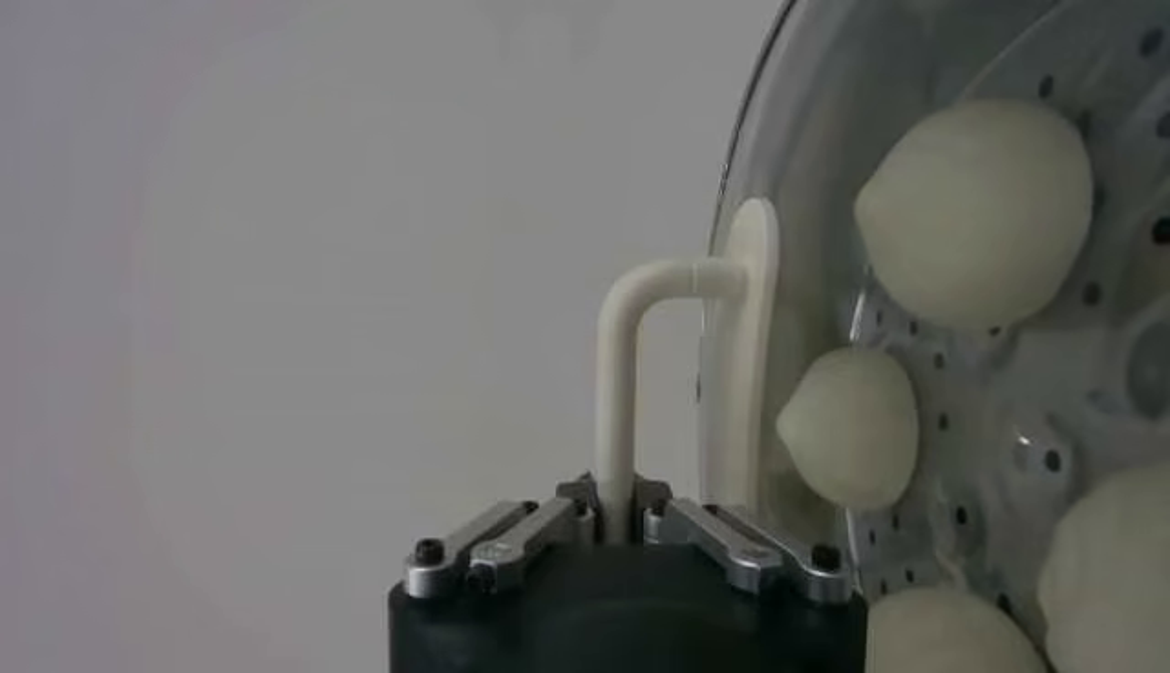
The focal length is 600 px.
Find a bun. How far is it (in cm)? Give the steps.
Position in the image: (977, 205)
Edge pixels: (898, 141), (1062, 278)
Size in pixels = sqrt((1062 - 898)^2 + (278 - 141)^2) = 214 px
Real size: about 6.3 cm
Distance from the camera = focal length * real size / size in pixels = 600 * 6.3 / 214 = 17.7 cm
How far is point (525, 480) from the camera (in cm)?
55.0
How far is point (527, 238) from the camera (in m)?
0.509
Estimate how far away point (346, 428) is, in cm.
54.1
